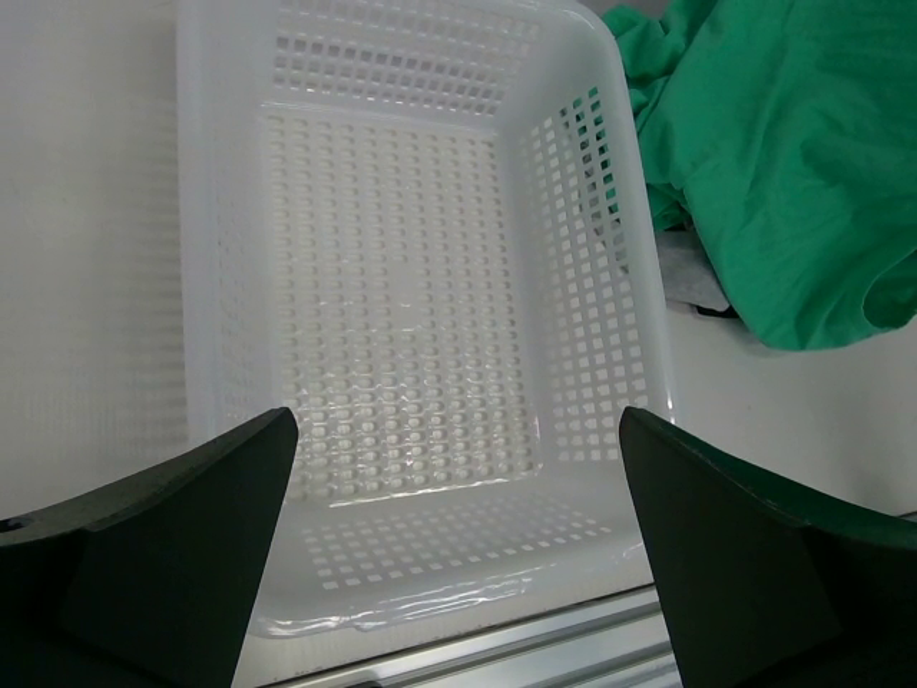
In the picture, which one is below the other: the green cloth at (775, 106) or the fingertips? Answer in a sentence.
In the picture, the fingertips are below the green cloth at (775, 106).

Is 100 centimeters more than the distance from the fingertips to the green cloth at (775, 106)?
yes

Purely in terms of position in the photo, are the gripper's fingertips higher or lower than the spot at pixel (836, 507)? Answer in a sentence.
In the photo, the gripper's fingertips appear higher than the spot at pixel (836, 507).

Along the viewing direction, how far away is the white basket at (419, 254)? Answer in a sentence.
The depth of the white basket is 39.7 centimeters.

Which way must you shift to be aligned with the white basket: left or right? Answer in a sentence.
Aligning the TCP with the white basket requires a shift to the left.

